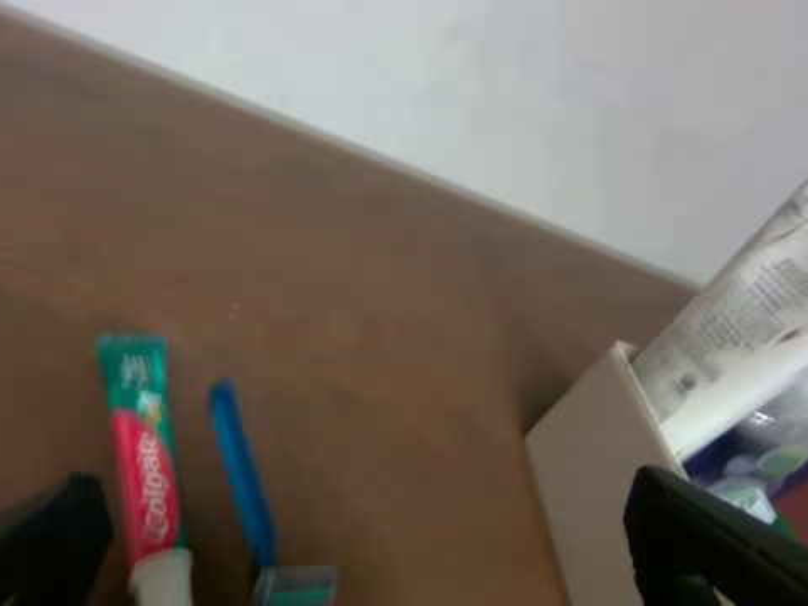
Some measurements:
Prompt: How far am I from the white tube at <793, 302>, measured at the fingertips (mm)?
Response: 226

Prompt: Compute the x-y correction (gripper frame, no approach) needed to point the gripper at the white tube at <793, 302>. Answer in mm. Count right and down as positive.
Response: (181, 26)

